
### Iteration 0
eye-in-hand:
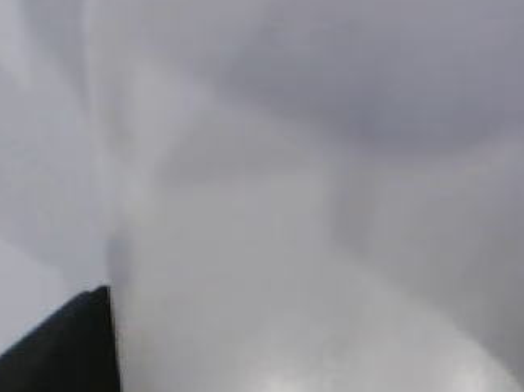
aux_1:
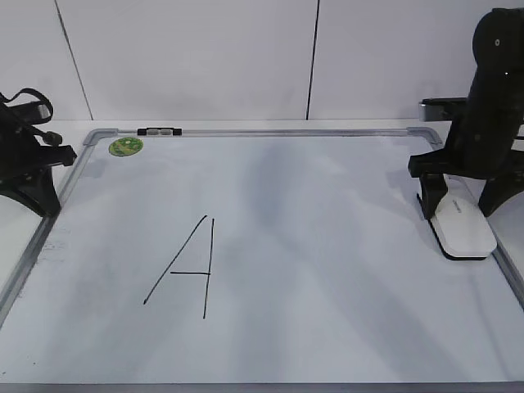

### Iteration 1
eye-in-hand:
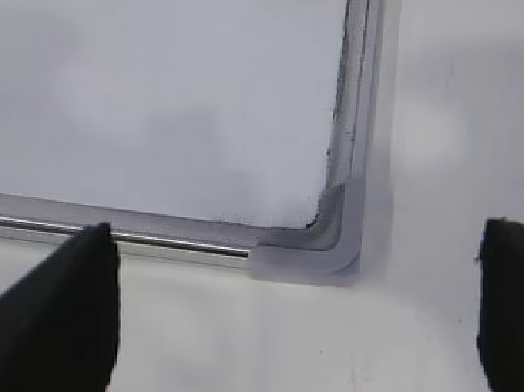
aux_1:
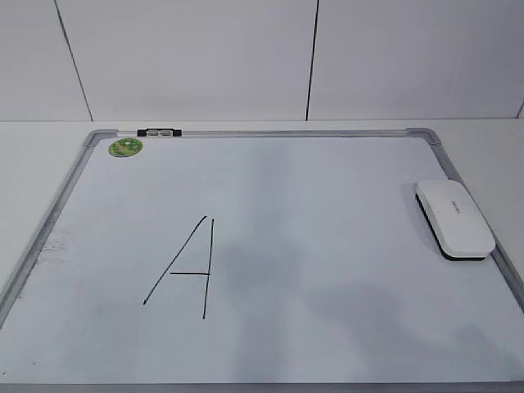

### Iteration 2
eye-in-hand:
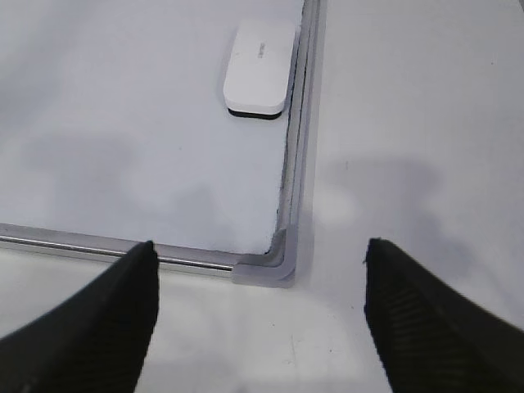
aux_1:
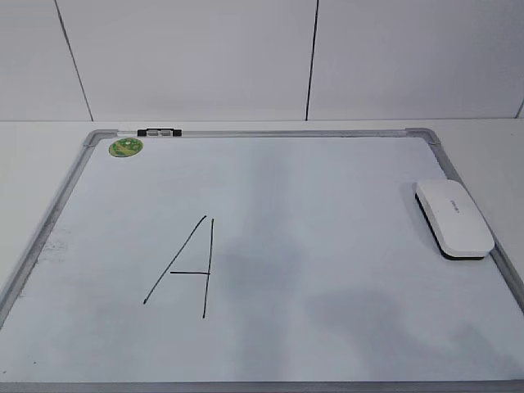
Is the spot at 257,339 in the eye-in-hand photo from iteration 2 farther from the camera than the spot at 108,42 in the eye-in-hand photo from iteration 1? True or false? False
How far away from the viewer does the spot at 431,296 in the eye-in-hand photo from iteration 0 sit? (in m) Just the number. 0.118
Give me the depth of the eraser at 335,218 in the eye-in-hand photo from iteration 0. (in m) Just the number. 0.114
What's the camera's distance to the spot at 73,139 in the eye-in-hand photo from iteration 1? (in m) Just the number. 0.337
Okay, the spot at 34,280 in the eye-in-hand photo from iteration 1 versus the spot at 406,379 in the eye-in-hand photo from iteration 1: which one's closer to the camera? spot at 34,280 in the eye-in-hand photo from iteration 1
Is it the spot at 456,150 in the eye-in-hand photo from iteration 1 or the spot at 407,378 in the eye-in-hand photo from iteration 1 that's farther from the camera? spot at 456,150 in the eye-in-hand photo from iteration 1
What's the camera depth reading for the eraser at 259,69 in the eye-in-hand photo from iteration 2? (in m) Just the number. 0.405
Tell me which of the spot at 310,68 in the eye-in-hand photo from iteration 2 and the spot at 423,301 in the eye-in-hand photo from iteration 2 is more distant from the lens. spot at 310,68 in the eye-in-hand photo from iteration 2
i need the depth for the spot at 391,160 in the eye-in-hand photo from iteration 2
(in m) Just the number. 0.376
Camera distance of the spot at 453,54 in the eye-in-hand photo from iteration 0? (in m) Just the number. 0.106
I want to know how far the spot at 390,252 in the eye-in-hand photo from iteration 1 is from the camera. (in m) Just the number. 0.310
